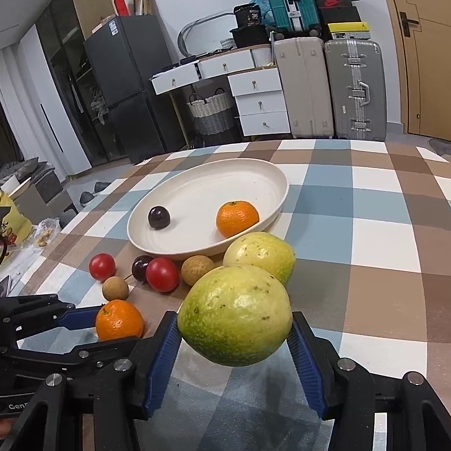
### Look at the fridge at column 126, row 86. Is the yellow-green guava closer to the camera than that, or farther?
closer

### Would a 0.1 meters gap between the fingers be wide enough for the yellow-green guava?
Yes.

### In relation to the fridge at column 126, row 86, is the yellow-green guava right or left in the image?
right

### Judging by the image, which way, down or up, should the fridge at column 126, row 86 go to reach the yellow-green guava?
down

